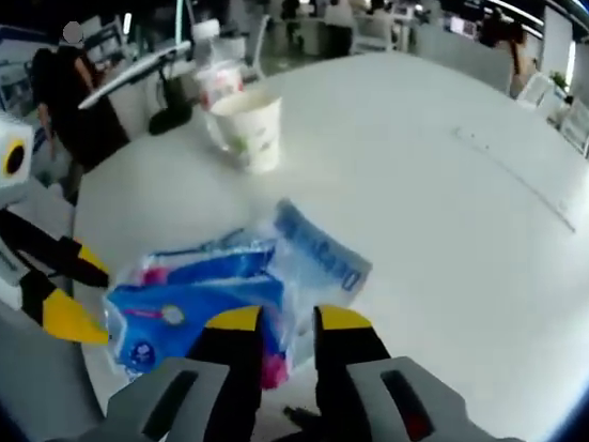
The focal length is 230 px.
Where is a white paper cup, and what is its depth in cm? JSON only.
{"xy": [247, 115], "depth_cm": 19.8}
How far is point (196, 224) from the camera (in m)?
0.220
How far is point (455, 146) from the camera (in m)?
0.253
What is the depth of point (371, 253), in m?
0.174
